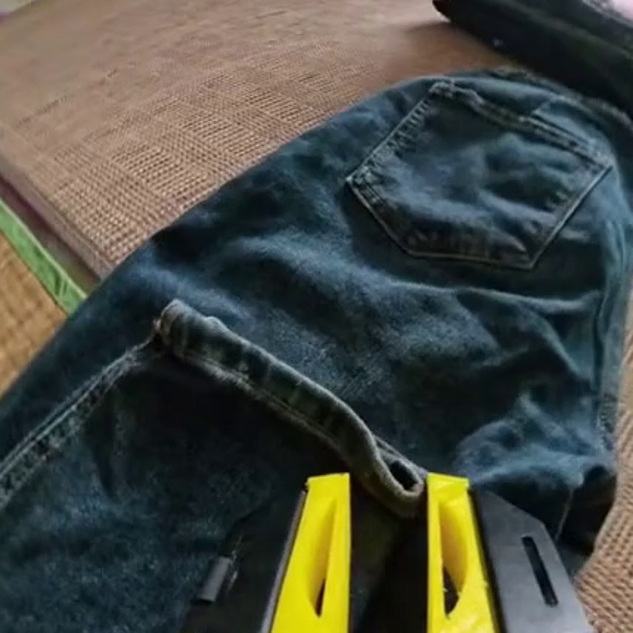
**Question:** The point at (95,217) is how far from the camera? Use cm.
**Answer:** 34.9 centimeters

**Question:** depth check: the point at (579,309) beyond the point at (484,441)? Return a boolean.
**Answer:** true

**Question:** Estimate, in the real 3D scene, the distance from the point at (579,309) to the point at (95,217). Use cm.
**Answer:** 39.2 centimeters

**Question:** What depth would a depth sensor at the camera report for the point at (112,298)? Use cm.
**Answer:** 27.5 centimeters

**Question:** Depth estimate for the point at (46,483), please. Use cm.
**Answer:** 19.5 centimeters

